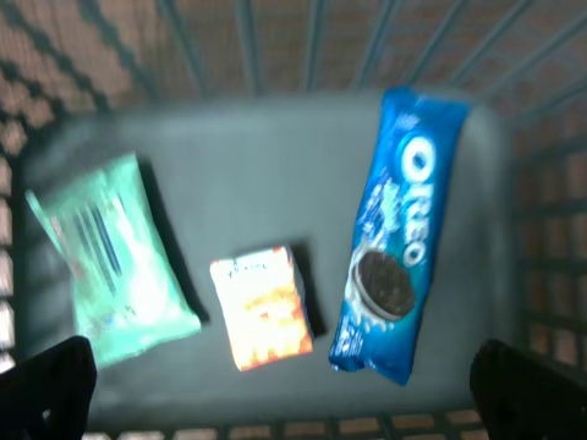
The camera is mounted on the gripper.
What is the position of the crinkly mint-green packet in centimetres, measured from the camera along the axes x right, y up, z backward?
-11.4, -3.0, -26.9
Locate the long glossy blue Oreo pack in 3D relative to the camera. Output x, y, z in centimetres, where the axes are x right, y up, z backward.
8.1, -0.8, -27.5
